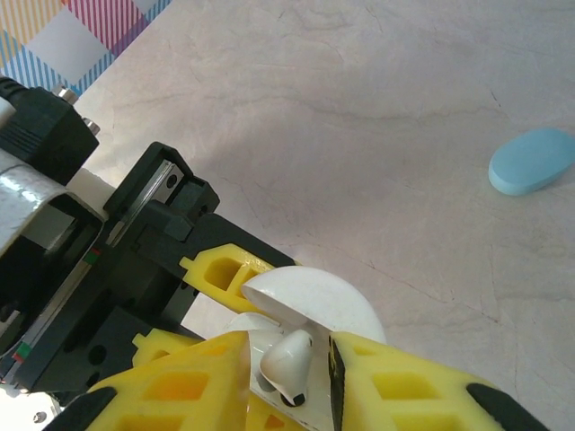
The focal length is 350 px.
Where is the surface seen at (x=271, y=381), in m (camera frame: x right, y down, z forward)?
(-0.003, 0.043, 0.093)

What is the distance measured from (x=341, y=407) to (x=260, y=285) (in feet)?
0.123

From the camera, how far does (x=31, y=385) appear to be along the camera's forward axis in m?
0.109

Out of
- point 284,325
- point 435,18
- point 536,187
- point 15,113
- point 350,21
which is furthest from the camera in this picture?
point 350,21

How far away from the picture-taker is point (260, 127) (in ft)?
1.330

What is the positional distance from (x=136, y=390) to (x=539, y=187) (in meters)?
0.309

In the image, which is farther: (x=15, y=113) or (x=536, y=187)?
(x=536, y=187)

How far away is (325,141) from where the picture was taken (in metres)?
0.366

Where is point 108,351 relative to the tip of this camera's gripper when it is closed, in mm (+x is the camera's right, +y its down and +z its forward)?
(-57, 7, 18)

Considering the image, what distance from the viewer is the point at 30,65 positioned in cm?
54.9

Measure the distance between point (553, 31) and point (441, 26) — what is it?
10.0cm

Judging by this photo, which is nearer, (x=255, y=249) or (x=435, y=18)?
(x=255, y=249)

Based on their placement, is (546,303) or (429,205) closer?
(546,303)

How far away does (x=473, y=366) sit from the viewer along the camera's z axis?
0.819 ft

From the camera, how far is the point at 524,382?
0.237m

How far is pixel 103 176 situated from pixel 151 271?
0.387m

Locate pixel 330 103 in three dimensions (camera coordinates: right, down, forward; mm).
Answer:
(51, -123, 383)

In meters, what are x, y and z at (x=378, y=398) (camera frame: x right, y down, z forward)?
(0.016, 0.031, 0.060)

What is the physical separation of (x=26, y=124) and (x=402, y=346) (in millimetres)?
272

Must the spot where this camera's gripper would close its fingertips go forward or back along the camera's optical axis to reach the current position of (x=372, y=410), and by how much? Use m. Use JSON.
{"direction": "back", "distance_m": 0.037}

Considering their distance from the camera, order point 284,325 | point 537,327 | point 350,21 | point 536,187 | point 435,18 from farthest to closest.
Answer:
point 350,21 → point 435,18 → point 536,187 → point 537,327 → point 284,325

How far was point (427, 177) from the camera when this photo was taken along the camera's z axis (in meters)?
0.314

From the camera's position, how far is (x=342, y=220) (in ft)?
1.072

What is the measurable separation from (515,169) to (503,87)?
10.2 centimetres

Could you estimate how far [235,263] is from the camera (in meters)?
0.122

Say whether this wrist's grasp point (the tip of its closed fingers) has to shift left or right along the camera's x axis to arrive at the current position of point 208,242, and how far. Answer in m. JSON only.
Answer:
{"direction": "left", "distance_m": 0.027}

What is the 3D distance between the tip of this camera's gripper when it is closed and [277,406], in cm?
2.2
